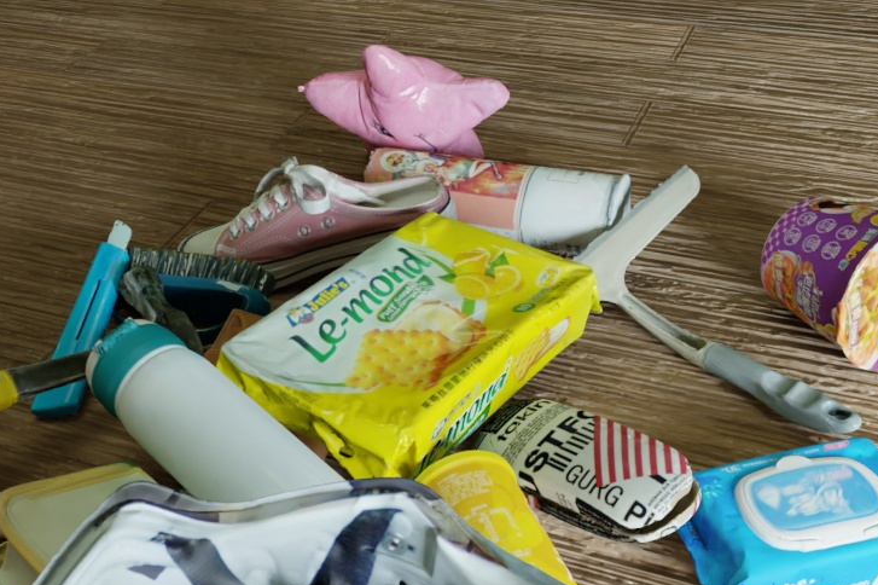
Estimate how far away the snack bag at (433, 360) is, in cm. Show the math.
Edges: (296, 434), (564, 258)
Actual span parallel to the image plane ≈ 21.3 cm
Span in the image = sqrt((564 - 296)^2 + (434 - 258)^2) = 321 px
Focal length ≈ 1110 px
Distance from the camera = focal length * actual span / span in the image = 1110 * 21.3 / 321 = 73.7 cm
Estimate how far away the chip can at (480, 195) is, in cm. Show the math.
Edges: (363, 178), (628, 208)
Actual span parallel to the image plane ≈ 22.2 cm
Span in the image = sqrt((628 - 363)^2 + (208 - 178)^2) = 267 px
Distance from the camera = focal length * actual span / span in the image = 1110 * 22.2 / 267 = 92.3 cm
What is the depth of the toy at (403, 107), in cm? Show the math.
Edges: (298, 87), (480, 141)
Actual span parallel to the image plane ≈ 16.8 cm
Span in the image = sqrt((480 - 298)^2 + (141 - 87)^2) = 190 px
Distance from the camera = focal length * actual span / span in the image = 1110 * 16.8 / 190 = 98.1 cm
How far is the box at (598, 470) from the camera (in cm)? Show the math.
Edges: (480, 427), (692, 515)
Actual span parallel to the image plane ≈ 13.8 cm
Span in the image = sqrt((692 - 480)^2 + (515 - 427)^2) = 230 px
Distance from the camera = focal length * actual span / span in the image = 1110 * 13.8 / 230 = 66.6 cm
